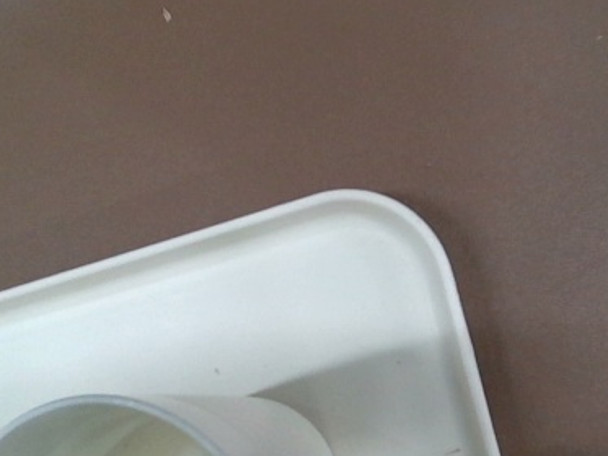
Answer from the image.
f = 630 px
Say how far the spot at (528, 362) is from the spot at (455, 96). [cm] 8.6 centimetres
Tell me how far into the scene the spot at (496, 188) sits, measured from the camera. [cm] 19.2 centimetres
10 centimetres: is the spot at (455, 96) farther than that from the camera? yep
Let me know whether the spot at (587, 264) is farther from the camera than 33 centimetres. nope
